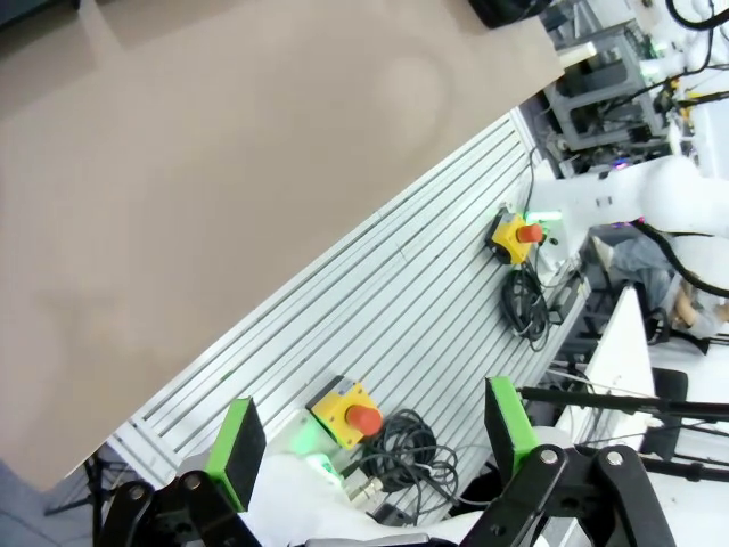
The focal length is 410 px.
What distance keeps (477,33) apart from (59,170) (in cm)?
67.8

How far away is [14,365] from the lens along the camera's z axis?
0.268 meters

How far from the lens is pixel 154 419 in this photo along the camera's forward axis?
46.9 cm

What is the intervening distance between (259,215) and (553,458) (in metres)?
0.373

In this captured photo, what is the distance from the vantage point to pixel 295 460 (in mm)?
538

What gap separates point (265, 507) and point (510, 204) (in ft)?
2.515

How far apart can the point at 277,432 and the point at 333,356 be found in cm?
14.3

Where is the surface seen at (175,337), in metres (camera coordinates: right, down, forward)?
(-0.180, 0.054, 0.362)

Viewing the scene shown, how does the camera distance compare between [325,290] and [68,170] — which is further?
[325,290]

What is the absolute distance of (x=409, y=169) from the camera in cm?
52.9

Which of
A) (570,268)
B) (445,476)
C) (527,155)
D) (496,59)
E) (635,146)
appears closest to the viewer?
(496,59)

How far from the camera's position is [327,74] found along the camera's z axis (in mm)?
459

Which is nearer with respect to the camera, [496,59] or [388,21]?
[388,21]

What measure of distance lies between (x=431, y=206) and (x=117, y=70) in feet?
1.842

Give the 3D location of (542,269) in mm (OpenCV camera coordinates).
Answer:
(420, -26, 920)

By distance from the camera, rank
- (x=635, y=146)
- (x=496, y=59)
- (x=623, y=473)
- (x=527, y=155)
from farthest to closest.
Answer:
(x=635, y=146)
(x=527, y=155)
(x=496, y=59)
(x=623, y=473)

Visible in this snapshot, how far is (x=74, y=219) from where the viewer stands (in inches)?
12.04

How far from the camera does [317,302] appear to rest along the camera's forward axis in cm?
60.8

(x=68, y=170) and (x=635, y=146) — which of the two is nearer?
(x=68, y=170)

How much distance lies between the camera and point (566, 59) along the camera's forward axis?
3.619 feet

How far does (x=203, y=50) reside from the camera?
37.0 centimetres

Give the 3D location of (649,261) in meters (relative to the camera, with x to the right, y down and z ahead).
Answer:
(1.824, -0.121, 2.219)

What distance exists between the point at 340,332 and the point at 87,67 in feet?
1.622
